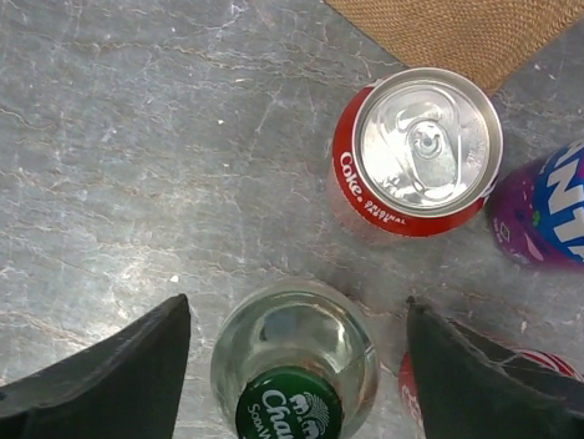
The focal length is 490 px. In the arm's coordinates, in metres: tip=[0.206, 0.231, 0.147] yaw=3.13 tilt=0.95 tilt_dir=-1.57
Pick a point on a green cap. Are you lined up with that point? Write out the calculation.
Green cap: pixel (288, 415)
Going straight down, the gripper lands at: (297, 313)
Error right in the image ≈ -0.002 m
Error up in the image ≈ -0.023 m
Image right, in the arm's axes = (cos(yaw), sin(yaw)) = (cos(3.13), sin(3.13)) = (-1.000, 0.012)
Image up, in the arm's axes = (-sin(yaw), cos(yaw)) = (-0.012, -1.000)
Move = error right × image right + error up × image up = -0.002 × (-1.000, 0.012) + (-0.023) × (-0.012, -1.000) = (0.002, 0.023) m
Target = tip + move = (0.206, 0.231) + (0.002, 0.023) = (0.208, 0.254) m
Length of the move = √(0.002² + 0.023²) = 0.023 m
Lined up (within 0.02 m)? 0.023 ≥ 0.02, so no
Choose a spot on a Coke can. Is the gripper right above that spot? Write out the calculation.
Coke can: pixel (419, 135)
Going straight down, the gripper lands at: (297, 313)
Error right in the image ≈ 0.042 m
Error up in the image ≈ 0.061 m
Image right, in the arm's axes = (cos(yaw), sin(yaw)) = (cos(3.13), sin(3.13)) = (-1.000, 0.012)
Image up, in the arm's axes = (-sin(yaw), cos(yaw)) = (-0.012, -1.000)
Move = error right × image right + error up × image up = 0.042 × (-1.000, 0.012) + 0.061 × (-0.012, -1.000) = (-0.043, -0.060) m
Target = tip + move = (0.206, 0.231) + (-0.043, -0.060) = (0.163, 0.171) m
Length of the move = √((-0.043)² + (-0.060)²) = 0.074 m
Lined up (within 0.02 m)? 0.074 ≥ 0.02, so no
